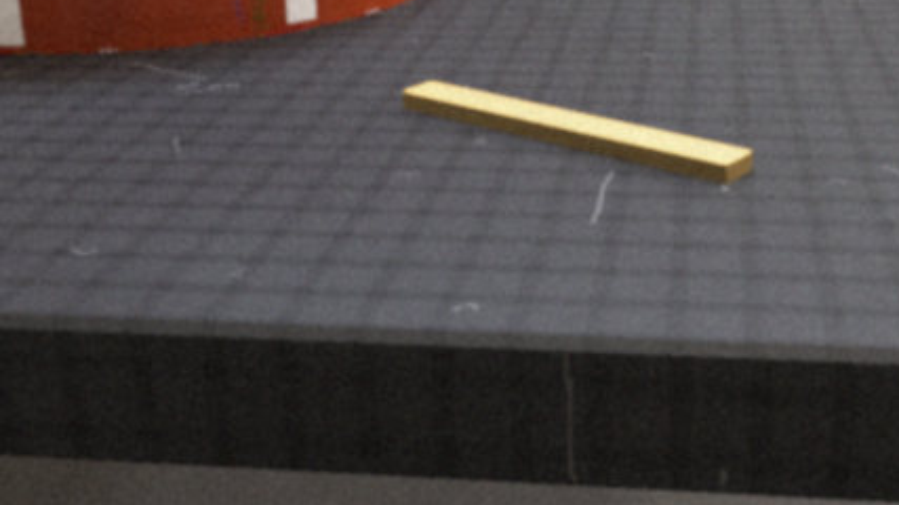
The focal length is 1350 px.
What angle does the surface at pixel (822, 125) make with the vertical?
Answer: about 90°
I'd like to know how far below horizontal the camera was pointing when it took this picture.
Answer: about 23°
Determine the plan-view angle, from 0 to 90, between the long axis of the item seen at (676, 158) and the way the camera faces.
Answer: about 47°
